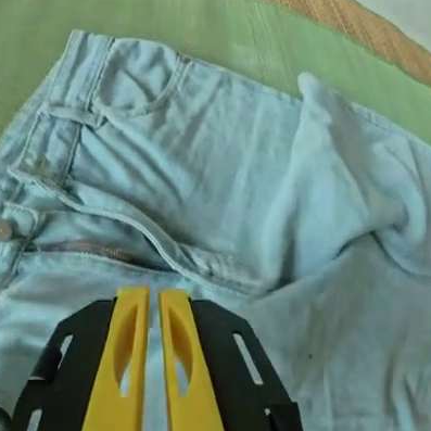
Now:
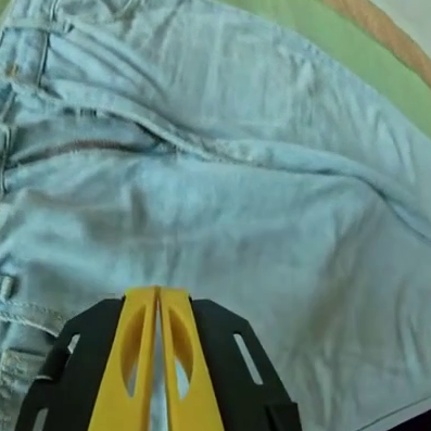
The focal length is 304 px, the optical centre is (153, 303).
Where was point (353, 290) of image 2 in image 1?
[326, 354]
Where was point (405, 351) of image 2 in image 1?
[396, 414]
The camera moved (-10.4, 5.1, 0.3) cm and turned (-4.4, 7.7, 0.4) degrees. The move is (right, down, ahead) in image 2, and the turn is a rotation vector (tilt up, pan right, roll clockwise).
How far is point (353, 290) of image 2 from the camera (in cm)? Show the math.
Match in image 1: (326, 354)
Lens distortion: too large to triangulate
Depth by eye ≈ 35.4 cm
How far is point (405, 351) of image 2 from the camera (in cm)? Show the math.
Match in image 1: (396, 414)
Lens distortion: too large to triangulate
Depth by eye ≈ 38.4 cm
